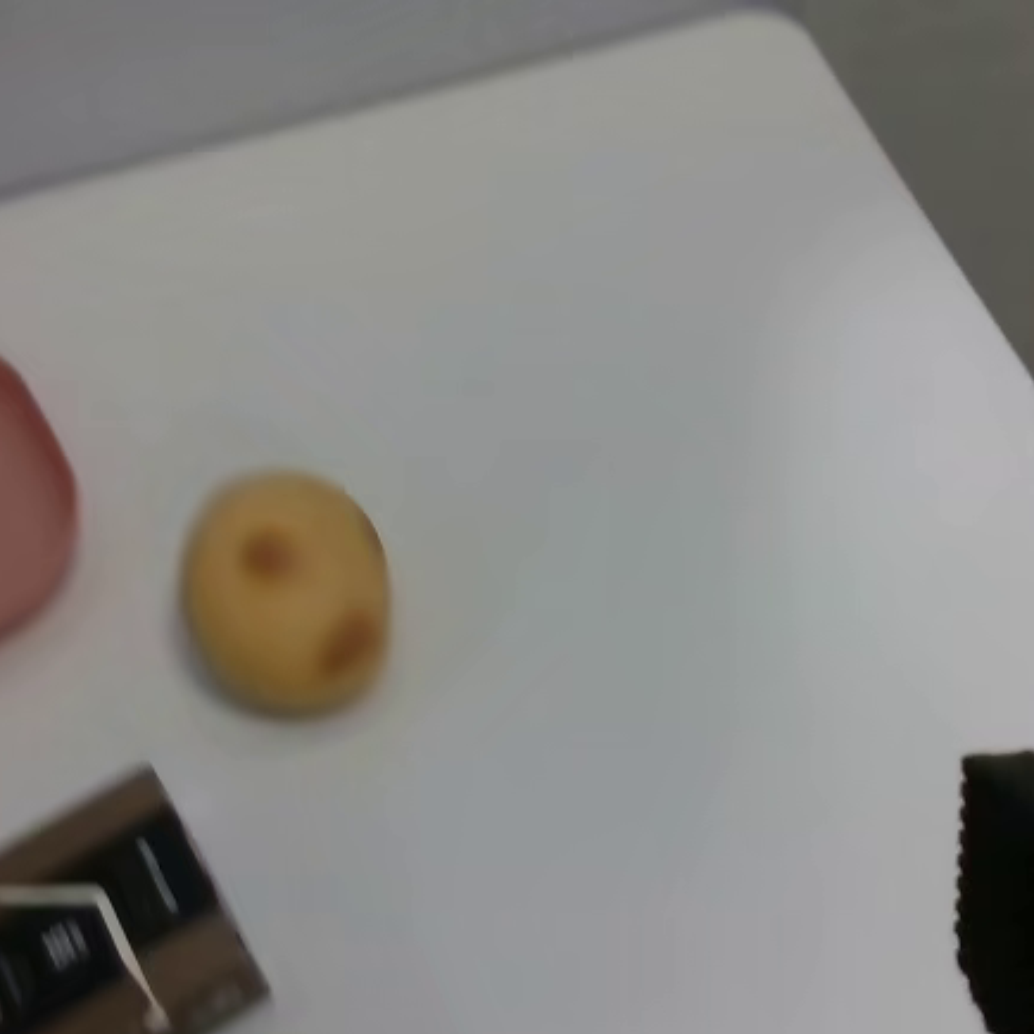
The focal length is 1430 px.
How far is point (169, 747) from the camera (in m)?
0.412
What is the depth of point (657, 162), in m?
0.559
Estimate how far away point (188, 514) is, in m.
0.463
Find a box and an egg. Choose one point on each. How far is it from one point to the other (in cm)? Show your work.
Box: at (39, 975), depth ~ 34.2 cm
Egg: at (284, 593), depth ~ 38.9 cm
Offset in the image plane ~ 10.2 cm
Depth offset = 38.9 - 34.2 = 4.7 cm
Straight-line distance = sqrt(offset in the image plane**2 + depth offset**2) = sqrt(10.2**2 + 4.7**2) = 11.2 cm
